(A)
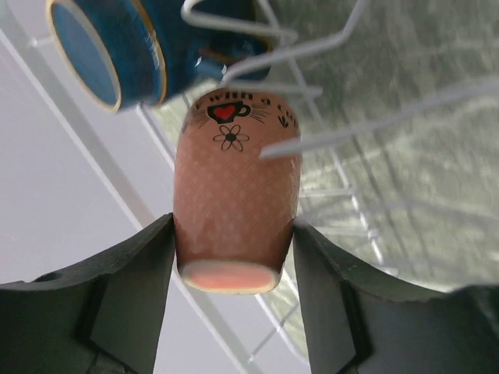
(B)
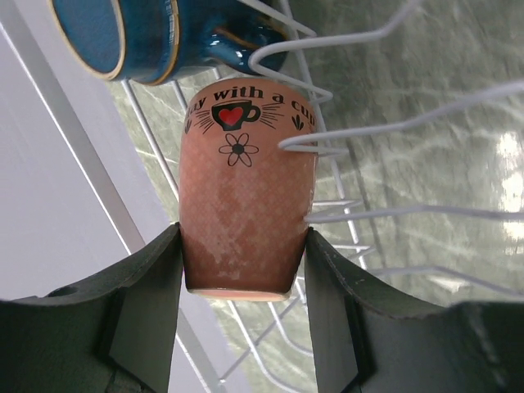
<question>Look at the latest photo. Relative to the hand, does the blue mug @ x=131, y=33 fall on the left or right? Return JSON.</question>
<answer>{"answer": "left"}</answer>
